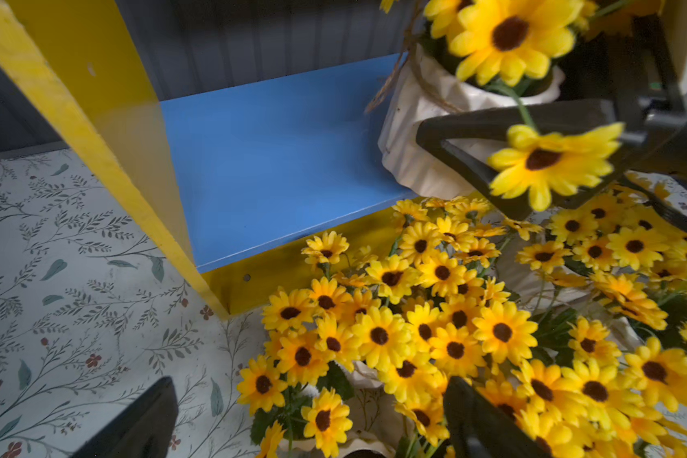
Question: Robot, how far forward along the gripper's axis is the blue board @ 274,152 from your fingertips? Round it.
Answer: 22 centimeters.

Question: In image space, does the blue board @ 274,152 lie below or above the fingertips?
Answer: Above.

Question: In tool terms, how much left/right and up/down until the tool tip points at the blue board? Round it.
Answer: Left: 3 centimeters, up: 3 centimeters.

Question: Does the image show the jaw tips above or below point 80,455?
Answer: Above.

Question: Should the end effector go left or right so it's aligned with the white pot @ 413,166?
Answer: Right.

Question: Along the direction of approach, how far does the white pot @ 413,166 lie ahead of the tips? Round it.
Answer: 15 centimeters.

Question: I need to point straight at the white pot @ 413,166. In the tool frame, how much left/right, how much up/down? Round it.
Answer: Right: 8 centimeters, up: 4 centimeters.

